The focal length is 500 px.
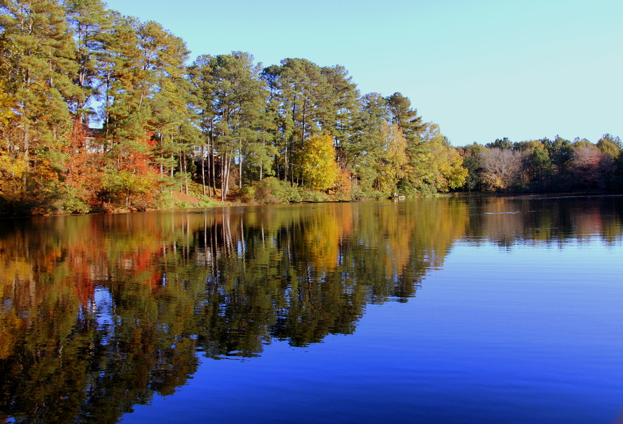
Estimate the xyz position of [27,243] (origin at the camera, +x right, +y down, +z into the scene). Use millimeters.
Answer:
(-9607, 1061, 16906)

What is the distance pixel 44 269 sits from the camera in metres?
11.4

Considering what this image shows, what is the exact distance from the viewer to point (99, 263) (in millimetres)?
12047

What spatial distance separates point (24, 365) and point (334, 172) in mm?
56613

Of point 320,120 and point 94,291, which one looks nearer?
point 94,291

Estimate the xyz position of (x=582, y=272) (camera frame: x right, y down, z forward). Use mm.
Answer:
(5384, 1203, 9922)

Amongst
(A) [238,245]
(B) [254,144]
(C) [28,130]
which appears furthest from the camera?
(B) [254,144]

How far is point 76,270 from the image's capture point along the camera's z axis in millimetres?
11102

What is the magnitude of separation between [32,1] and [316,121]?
117ft

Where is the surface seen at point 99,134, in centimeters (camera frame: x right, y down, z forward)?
(-1726, -631, 4066)

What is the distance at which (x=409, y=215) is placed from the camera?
3016cm

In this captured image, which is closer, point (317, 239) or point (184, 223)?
point (317, 239)

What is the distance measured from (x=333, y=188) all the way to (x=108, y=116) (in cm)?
3093

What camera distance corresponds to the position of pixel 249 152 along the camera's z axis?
54.1 m

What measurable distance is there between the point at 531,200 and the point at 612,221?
2813 cm

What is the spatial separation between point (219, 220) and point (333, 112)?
123 feet

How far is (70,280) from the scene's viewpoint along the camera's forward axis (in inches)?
389

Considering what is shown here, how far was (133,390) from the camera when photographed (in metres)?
4.62

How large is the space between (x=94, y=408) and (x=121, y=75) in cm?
4101

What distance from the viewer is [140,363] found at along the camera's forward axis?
521 centimetres

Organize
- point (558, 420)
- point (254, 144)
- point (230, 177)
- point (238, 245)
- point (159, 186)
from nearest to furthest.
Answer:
point (558, 420), point (238, 245), point (159, 186), point (254, 144), point (230, 177)

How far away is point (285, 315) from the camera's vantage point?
23.0ft

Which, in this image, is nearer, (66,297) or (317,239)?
(66,297)
